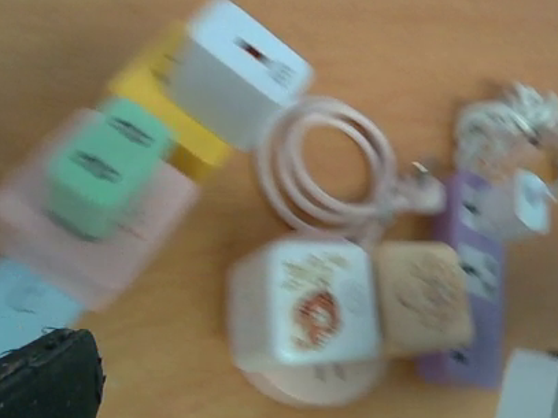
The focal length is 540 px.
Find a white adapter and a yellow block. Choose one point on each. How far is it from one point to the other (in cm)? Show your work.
White adapter: pixel (236, 76), depth ~ 21.8 cm
Yellow block: pixel (200, 154), depth ~ 25.0 cm
Difference in the image plane ~ 3.8 cm
Depth difference = 25.0 - 21.8 = 3.2 cm
Total distance = sqrt(difference in the image plane**2 + depth difference**2) = sqrt(3.8**2 + 3.2**2) = 5.0 cm
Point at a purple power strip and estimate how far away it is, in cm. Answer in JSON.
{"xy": [468, 366], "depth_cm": 35.4}
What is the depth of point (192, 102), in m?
0.243
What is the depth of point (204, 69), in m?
0.223
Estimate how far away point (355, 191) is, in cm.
39.7
